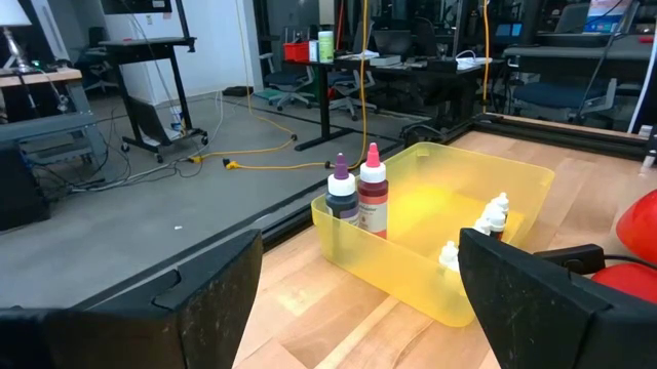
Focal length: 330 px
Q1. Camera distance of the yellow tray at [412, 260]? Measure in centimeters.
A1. Its depth is about 28.5 centimeters.

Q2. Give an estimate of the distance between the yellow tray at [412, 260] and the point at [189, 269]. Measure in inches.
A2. Approximately 9.4 inches.

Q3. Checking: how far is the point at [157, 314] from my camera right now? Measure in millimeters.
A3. Estimated at 57 millimeters.

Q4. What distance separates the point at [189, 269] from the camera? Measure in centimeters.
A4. It's 7.5 centimeters away.

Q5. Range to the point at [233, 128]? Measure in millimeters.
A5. Looks like 3709 millimeters.

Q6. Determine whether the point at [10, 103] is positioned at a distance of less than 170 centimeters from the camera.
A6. no

